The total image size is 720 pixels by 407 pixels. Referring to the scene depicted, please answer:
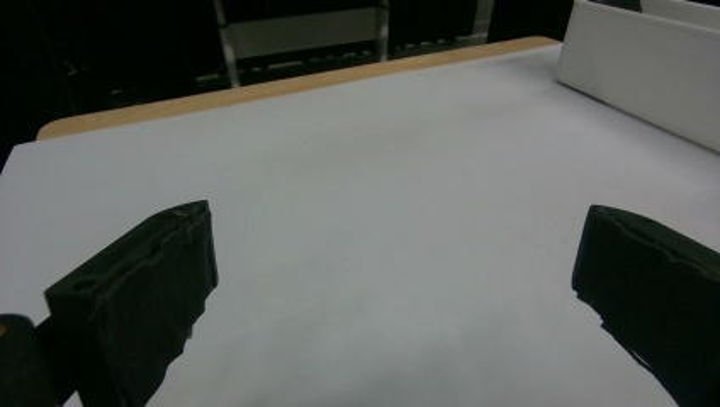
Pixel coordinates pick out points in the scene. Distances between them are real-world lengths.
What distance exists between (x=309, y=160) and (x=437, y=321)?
18.3 cm

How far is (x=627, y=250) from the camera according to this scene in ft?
0.251

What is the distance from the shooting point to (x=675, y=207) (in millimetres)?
280

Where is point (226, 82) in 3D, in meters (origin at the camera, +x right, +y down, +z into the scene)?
(-0.708, -0.648, 1.950)

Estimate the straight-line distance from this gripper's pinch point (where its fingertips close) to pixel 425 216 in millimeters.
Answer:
163

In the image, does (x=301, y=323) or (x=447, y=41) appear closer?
(x=301, y=323)

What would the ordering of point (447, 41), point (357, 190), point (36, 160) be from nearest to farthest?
point (357, 190), point (36, 160), point (447, 41)

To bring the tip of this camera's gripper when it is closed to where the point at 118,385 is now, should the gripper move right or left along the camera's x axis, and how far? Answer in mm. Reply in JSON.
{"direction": "left", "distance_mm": 49}

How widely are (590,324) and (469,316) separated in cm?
6.6

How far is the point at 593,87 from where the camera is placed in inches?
16.59

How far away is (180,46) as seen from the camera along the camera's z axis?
148.9 cm

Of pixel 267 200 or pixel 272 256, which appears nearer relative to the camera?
pixel 272 256

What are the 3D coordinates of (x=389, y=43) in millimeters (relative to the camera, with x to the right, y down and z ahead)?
(193, -1057, 2414)

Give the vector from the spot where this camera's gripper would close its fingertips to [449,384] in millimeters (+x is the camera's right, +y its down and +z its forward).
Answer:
(34, 80, 65)

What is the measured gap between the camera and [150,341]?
0.218 feet

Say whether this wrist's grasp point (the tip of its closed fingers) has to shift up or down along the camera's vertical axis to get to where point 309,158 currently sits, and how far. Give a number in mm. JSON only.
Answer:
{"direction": "up", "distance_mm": 48}

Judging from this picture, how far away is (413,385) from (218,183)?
0.215m

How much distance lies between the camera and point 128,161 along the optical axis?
32.5 cm

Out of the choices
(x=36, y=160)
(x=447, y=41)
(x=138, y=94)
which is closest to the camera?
(x=36, y=160)

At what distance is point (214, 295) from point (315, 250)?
6.7 centimetres

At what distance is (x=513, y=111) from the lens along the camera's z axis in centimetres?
40.5

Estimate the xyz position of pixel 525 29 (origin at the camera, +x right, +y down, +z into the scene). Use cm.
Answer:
(60.0, -63.5, 133.0)

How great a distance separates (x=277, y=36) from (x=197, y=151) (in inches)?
59.81

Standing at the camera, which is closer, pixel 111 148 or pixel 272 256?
pixel 272 256

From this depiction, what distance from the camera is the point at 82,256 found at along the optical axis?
0.787 ft

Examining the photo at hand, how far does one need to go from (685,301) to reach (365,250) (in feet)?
0.619

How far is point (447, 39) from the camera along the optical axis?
8.611 feet
